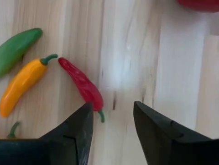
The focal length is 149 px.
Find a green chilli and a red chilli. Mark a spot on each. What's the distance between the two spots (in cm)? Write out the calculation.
Green chilli: pixel (12, 50), depth ≈ 11.5 cm
Red chilli: pixel (81, 85), depth ≈ 12.2 cm
Gap in the image plane ≈ 6.0 cm
Depth gap = 12.2 - 11.5 = 0.7 cm
Total distance = sqrt(gap in the image plane^2 + depth gap^2) = sqrt(6.0^2 + 0.7^2) = 6.0 cm
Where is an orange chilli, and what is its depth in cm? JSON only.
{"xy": [23, 84], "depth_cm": 11.6}
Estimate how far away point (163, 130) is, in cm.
6.6
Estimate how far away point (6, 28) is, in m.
0.126
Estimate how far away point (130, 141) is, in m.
0.136
